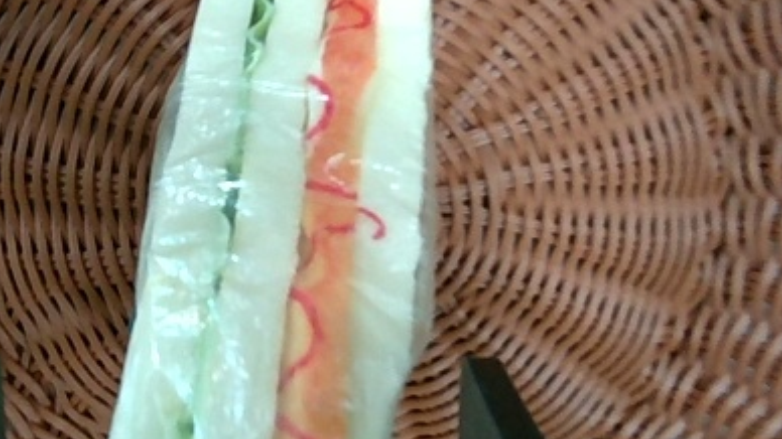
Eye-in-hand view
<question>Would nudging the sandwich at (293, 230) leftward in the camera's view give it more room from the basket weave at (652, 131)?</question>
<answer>yes</answer>
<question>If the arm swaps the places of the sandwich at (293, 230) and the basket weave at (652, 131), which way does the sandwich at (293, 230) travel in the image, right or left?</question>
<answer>right</answer>
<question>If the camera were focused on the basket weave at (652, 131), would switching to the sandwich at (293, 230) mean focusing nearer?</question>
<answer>yes</answer>
